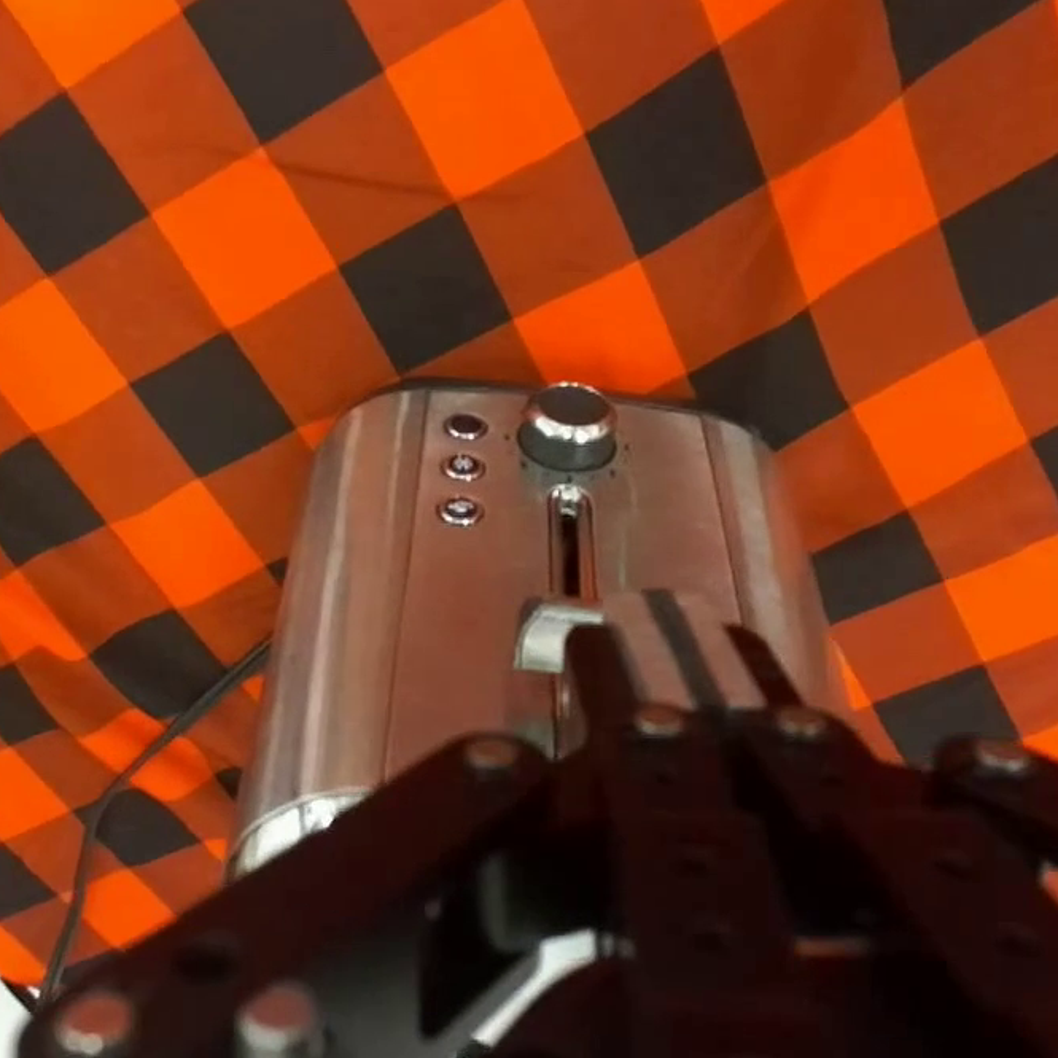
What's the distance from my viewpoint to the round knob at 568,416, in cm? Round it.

33 cm.

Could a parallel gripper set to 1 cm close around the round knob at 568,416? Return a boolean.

False

